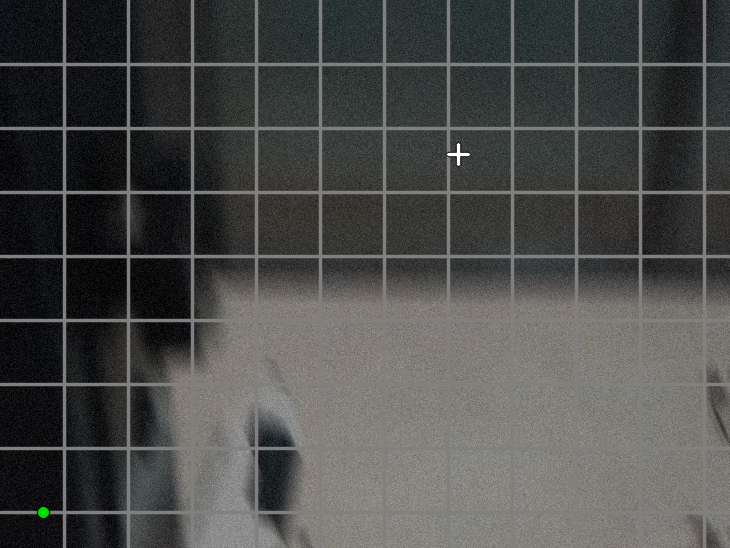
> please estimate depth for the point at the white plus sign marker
about 7.0 ft
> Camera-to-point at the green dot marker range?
about 0.3 ft
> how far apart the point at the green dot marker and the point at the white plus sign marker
about 6.9 ft
